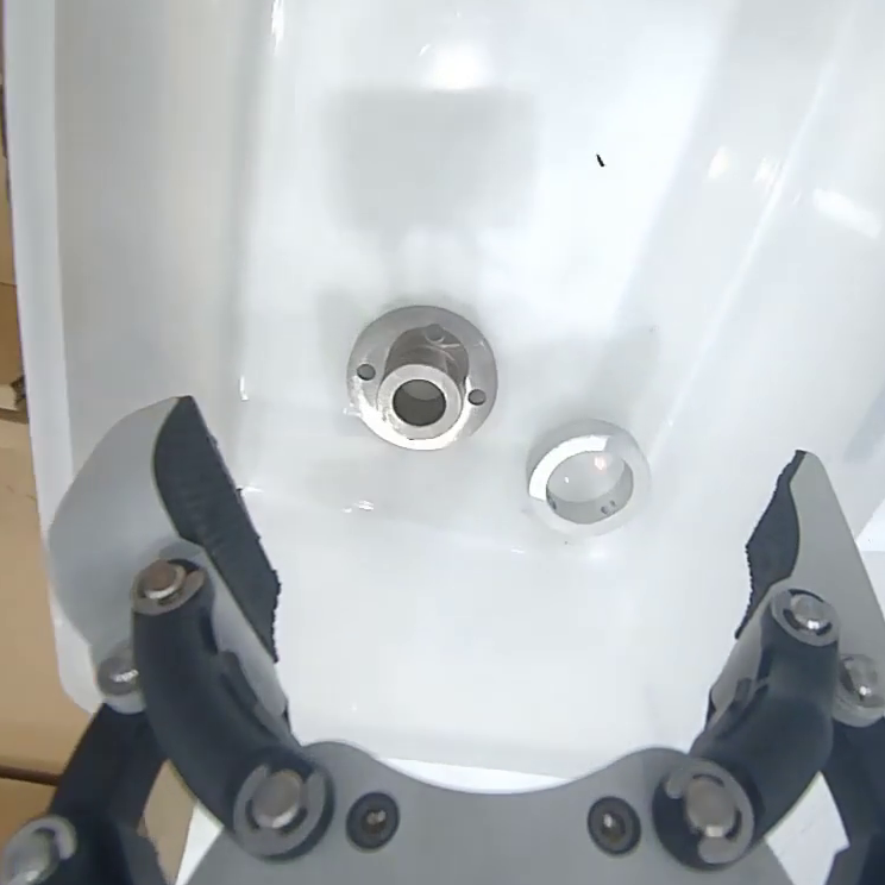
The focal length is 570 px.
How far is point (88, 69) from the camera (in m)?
0.161
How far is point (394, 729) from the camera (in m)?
0.320
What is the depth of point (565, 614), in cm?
28.5
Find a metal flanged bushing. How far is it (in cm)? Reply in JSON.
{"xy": [419, 366], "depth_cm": 19.4}
